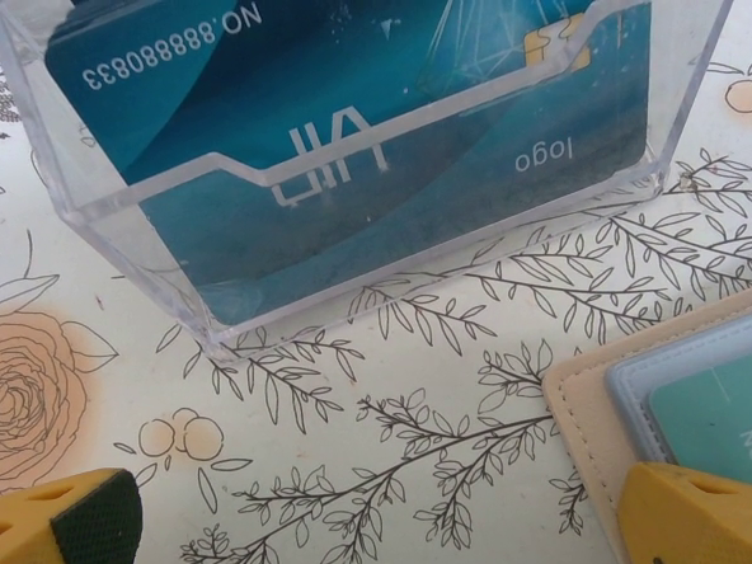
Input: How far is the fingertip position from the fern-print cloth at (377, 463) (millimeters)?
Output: 11
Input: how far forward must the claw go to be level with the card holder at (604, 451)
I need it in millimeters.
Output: 9
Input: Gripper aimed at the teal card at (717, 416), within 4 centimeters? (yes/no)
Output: No.
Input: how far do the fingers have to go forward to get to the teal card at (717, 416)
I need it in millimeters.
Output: 6
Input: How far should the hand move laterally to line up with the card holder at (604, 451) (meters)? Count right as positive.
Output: 0.045
